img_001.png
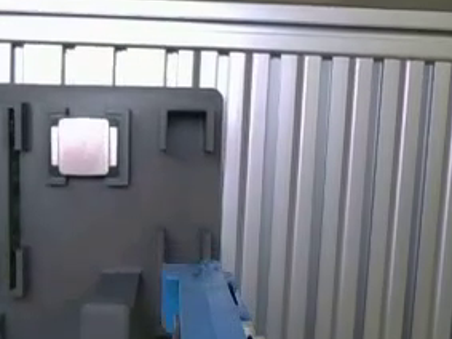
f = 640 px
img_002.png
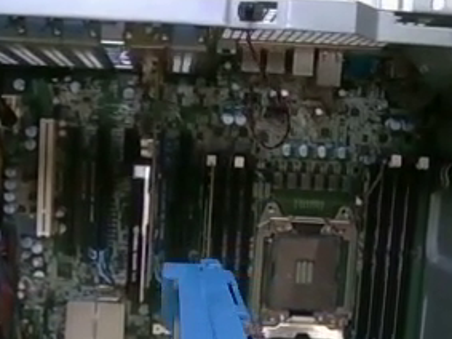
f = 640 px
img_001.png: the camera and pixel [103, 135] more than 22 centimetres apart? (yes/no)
yes
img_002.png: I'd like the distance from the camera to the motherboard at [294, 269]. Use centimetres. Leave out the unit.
48.5
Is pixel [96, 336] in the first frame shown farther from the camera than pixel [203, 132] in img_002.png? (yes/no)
no
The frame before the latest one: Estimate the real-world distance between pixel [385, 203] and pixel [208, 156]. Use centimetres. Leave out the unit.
14.5
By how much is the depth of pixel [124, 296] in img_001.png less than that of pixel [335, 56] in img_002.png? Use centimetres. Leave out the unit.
6.5
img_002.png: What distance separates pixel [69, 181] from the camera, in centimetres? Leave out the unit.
46.8
